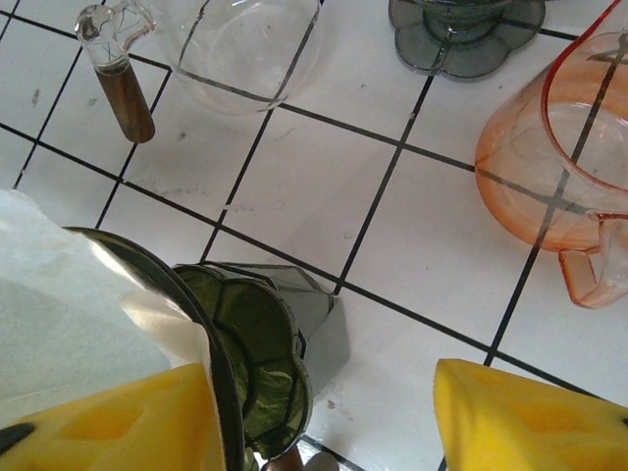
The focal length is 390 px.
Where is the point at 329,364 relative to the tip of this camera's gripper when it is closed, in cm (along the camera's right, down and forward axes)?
(0.8, 4.6, 15.6)

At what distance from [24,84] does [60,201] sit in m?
0.127

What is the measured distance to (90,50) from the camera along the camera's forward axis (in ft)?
0.670

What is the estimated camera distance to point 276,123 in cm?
28.5

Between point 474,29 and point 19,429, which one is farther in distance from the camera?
point 474,29

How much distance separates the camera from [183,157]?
30.0cm

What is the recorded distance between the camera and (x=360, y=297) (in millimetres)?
251

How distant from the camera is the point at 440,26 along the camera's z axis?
254mm

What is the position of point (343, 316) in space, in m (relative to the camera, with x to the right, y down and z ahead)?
(0.020, 0.050, 0.251)

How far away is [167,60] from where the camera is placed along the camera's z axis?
318 millimetres

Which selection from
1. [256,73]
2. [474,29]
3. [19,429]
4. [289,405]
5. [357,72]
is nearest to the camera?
[19,429]

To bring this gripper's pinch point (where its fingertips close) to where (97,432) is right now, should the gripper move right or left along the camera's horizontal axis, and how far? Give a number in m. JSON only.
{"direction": "left", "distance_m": 0.042}

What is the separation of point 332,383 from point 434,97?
199 mm

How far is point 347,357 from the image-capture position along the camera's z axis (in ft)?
0.810

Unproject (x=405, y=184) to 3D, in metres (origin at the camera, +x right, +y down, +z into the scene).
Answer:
(0.060, -0.036, 0.254)

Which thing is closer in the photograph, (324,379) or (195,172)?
(324,379)

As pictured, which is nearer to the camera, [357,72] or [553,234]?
[553,234]

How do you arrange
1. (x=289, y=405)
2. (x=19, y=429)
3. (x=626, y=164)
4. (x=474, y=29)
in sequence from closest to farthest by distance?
(x=19, y=429)
(x=289, y=405)
(x=626, y=164)
(x=474, y=29)

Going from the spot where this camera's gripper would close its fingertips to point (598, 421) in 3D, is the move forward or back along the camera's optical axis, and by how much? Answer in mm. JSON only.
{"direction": "back", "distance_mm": 32}

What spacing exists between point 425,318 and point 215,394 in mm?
179

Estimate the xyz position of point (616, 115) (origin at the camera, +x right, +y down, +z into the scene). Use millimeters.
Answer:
(180, -74, 228)

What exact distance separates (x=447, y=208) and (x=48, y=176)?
32.7 centimetres

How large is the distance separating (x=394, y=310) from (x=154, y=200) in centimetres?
19.9

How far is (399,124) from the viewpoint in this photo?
0.857 feet

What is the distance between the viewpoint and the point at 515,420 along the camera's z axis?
6.3 centimetres

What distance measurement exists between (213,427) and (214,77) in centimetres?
28.2

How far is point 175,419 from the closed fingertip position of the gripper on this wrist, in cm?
3.5
